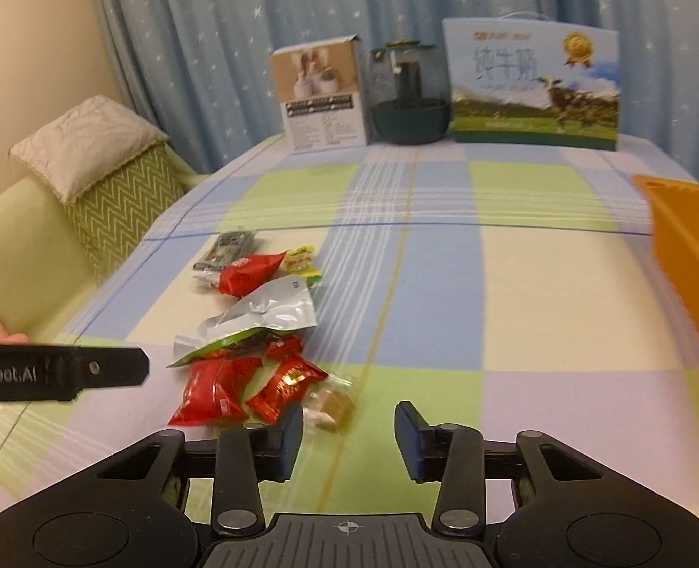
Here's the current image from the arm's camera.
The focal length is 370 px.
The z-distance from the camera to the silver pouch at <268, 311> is 251 mm.
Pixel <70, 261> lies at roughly 1047 mm from the camera.
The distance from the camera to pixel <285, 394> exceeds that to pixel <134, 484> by 153 mm.
